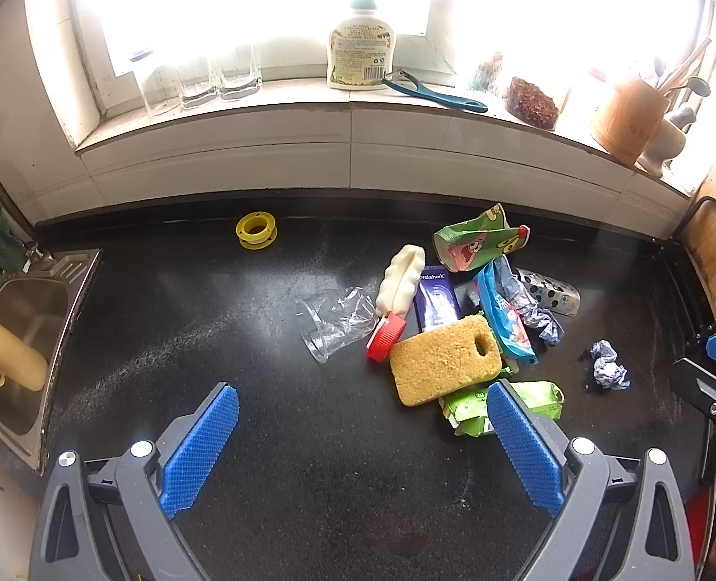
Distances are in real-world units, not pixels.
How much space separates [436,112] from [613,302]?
1.301 feet

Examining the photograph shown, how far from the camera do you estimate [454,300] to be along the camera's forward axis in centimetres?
35.7

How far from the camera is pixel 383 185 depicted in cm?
40.4

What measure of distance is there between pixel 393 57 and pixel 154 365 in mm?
485

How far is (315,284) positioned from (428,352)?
163 mm

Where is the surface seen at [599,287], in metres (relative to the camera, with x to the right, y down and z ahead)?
(0.390, -0.007, 0.386)

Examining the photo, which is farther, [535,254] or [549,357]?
[535,254]

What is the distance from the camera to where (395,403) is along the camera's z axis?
0.975ft

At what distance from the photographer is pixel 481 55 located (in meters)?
0.258

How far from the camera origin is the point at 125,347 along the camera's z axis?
31.4 cm

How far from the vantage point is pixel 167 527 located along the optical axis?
0.132 ft

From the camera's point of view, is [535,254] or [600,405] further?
[535,254]

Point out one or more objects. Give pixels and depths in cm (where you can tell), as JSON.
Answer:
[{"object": "black counter", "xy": [182, 353], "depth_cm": 31.6}, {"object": "crushed clear cup", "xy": [335, 320]}, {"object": "yellow sponge", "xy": [443, 361], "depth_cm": 27.4}, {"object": "red cap", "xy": [386, 337], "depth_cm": 28.7}]

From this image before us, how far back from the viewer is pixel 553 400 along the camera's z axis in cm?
24.8

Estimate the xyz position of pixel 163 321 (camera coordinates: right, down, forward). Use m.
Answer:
(-0.250, 0.039, 0.338)

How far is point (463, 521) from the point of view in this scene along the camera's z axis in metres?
0.228

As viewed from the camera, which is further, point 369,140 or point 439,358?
point 369,140

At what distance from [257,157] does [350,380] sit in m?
0.301
